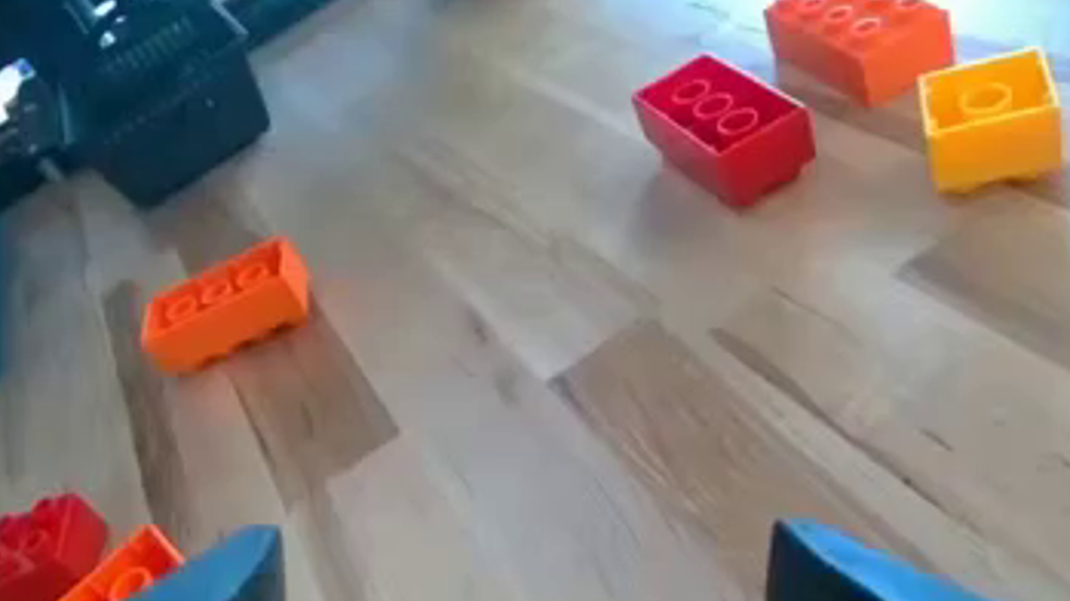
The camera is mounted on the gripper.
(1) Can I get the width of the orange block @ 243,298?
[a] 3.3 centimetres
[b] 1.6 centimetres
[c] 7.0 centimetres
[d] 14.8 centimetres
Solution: a
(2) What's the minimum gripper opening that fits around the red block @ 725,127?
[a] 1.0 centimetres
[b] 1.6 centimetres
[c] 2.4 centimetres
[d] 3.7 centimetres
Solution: d
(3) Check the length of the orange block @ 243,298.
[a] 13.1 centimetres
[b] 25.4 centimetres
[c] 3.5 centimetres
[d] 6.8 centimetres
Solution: d
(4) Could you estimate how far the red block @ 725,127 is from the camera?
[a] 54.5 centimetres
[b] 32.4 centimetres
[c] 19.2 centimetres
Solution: b
